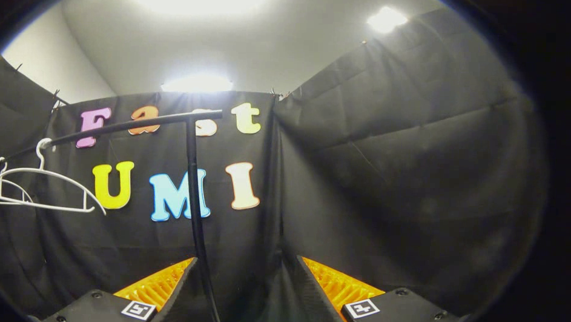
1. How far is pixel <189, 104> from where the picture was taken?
about 117.1 cm
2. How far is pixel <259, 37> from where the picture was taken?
about 194.6 cm
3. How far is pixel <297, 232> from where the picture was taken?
about 90.9 cm
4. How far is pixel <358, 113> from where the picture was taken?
about 70.3 cm
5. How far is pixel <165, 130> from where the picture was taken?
about 104.2 cm
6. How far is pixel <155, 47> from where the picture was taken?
about 162.7 cm
